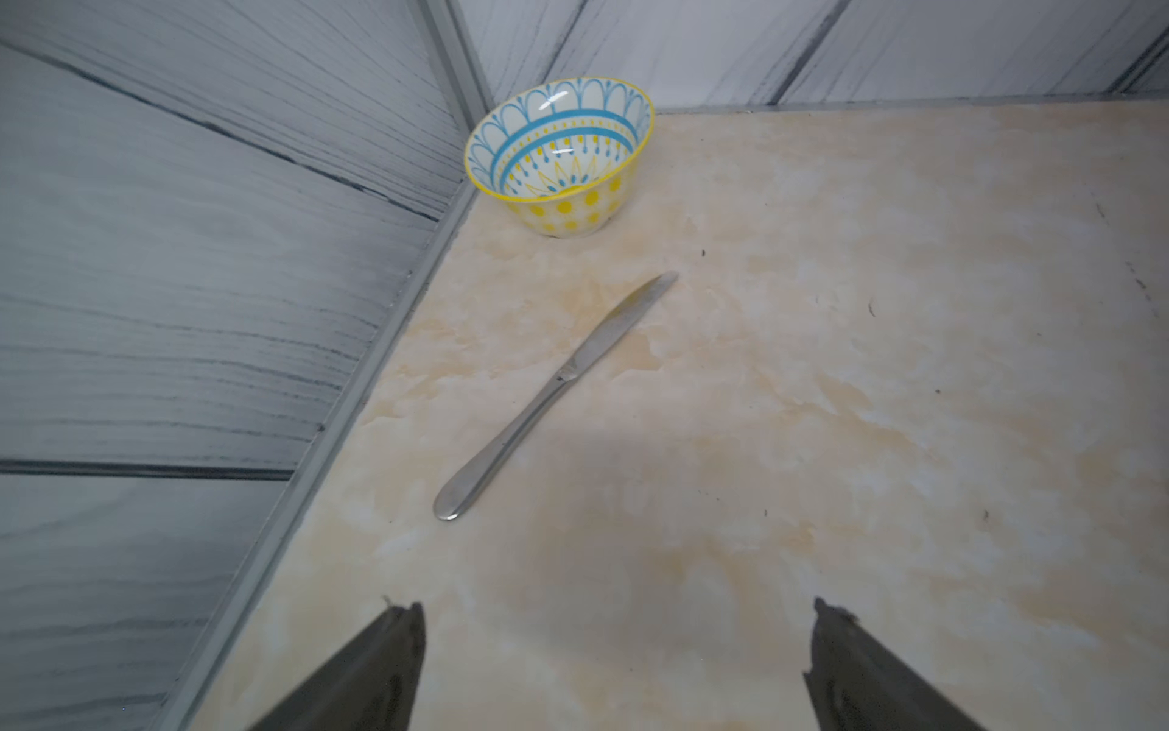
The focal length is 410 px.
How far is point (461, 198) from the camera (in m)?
0.345
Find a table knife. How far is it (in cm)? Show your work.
Position in the image: (460, 491)
Edges: (437, 517), (655, 277)
Size in pixels = sqrt((655 - 437)**2 + (517 - 277)**2) = 324 px
Physical size ~ 17.7 cm
Distance = focal length * physical size / size in pixels = 410 * 17.7 / 324 = 22.4 cm
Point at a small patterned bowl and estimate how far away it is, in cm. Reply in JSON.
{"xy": [554, 150], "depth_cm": 31.4}
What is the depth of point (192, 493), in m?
0.228
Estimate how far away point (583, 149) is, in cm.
31.1
